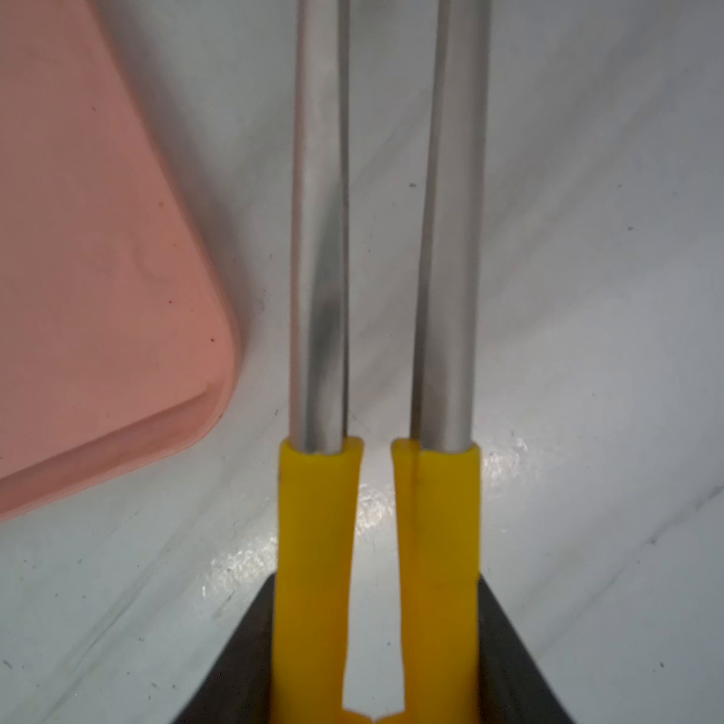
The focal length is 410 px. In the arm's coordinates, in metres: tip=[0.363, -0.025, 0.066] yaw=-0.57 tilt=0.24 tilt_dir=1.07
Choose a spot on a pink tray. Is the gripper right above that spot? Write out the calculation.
Pink tray: pixel (26, 345)
Spot straight below the gripper: (379, 479)
Error right in the picture ~ -0.117 m
Error up in the picture ~ 0.046 m
Picture right, in the arm's axes = (cos(yaw), sin(yaw)) = (cos(-0.57), sin(-0.57)) = (0.842, -0.540)
Picture up, in the arm's axes = (-sin(yaw), cos(yaw)) = (0.540, 0.842)
Move = error right * picture right + error up * picture up = -0.117 * (0.842, -0.540) + 0.046 * (0.540, 0.842) = (-0.074, 0.102) m
New position = tip + move = (0.363, -0.025) + (-0.074, 0.102) = (0.289, 0.077) m
Distance to move = sqrt((-0.074)**2 + 0.102**2) = 0.126 m
Lined up (within 0.02 m)? 0.126 >= 0.02, so no
